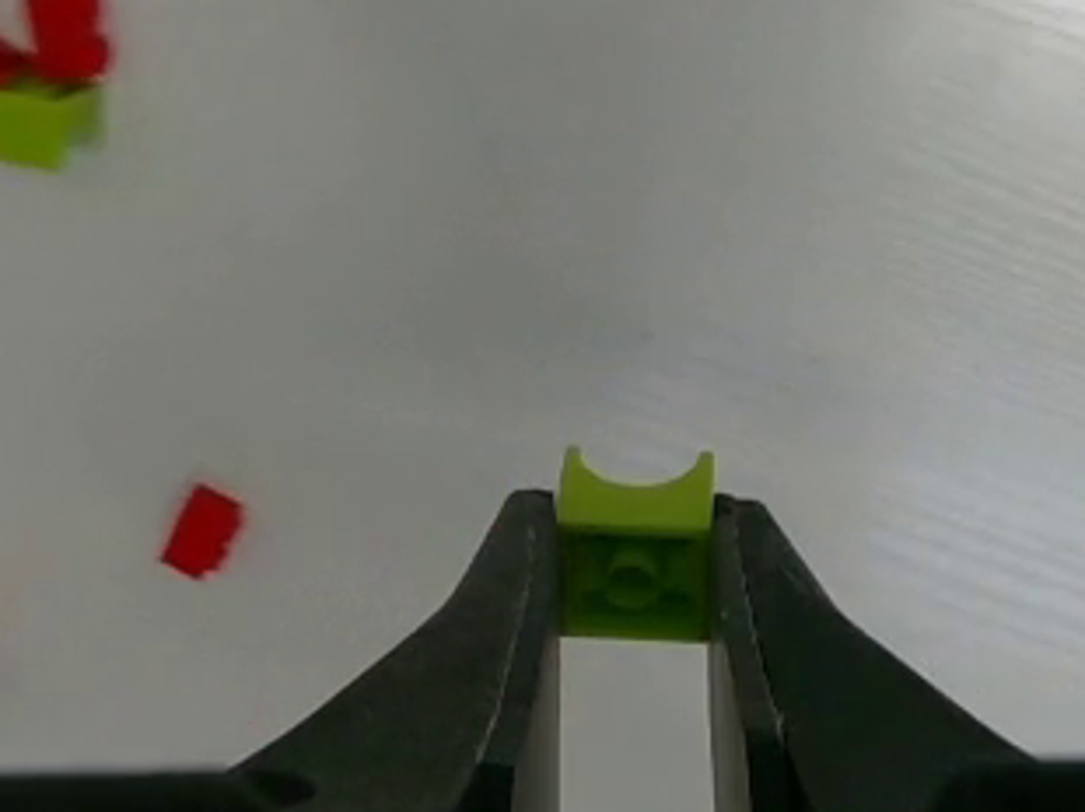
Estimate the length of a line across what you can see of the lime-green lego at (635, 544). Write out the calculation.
Physical size: about 1.5 cm
Endpoints: (635, 484), (635, 638)
Size in the image = 638 - 484 = 154 px
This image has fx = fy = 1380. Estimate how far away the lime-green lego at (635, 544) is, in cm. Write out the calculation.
Distance = focal length * physical size / size in the image = 1380 * 1.5 / 154 = 13.4 cm
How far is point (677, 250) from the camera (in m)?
0.244
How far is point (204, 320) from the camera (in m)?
0.257
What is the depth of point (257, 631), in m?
0.282
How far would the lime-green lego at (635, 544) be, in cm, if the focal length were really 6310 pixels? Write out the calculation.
Distance = focal length * physical size / size in the image = 6310 * 1.5 / 154 = 61.5 cm
